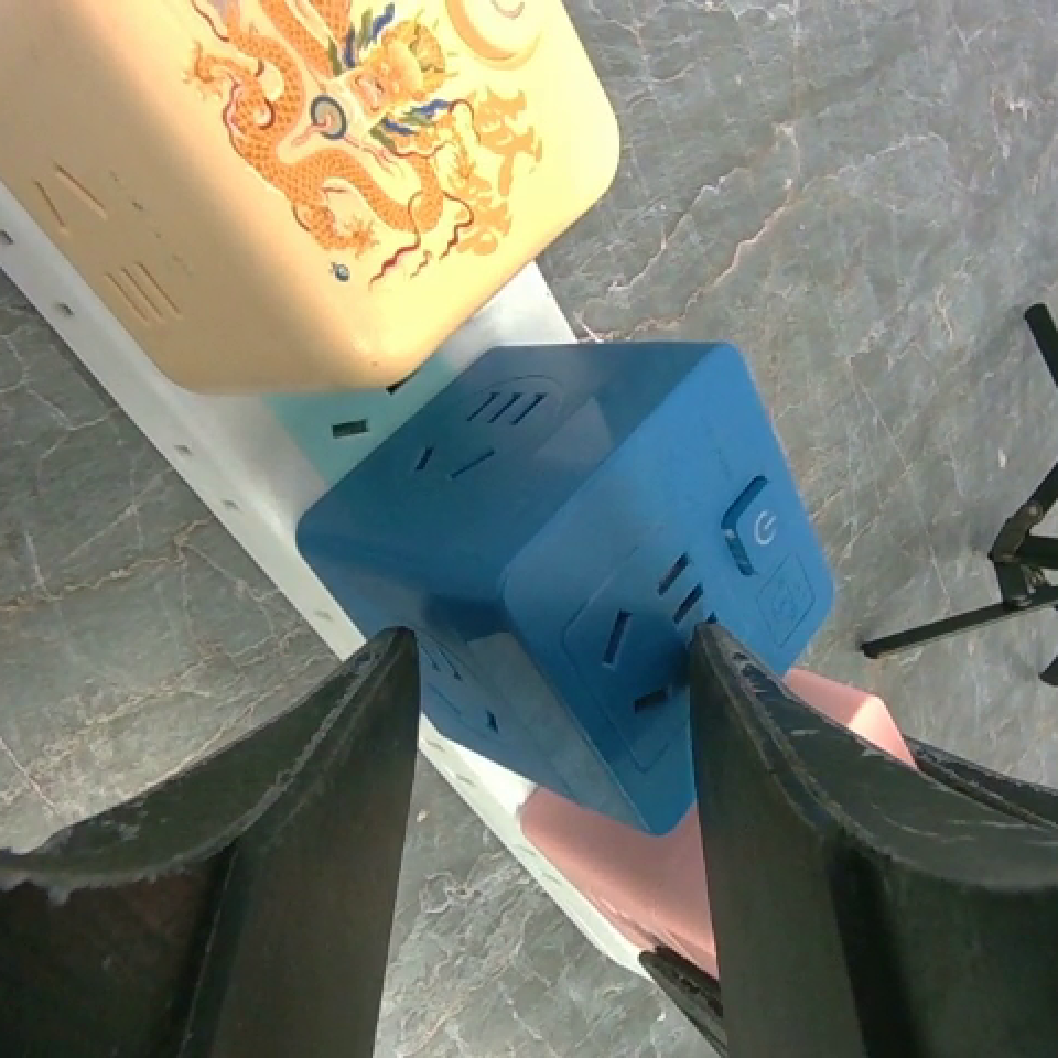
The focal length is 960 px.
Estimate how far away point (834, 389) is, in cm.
32.8
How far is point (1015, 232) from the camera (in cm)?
41.0
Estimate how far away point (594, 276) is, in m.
0.248
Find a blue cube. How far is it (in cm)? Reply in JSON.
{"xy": [567, 519], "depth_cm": 13.0}
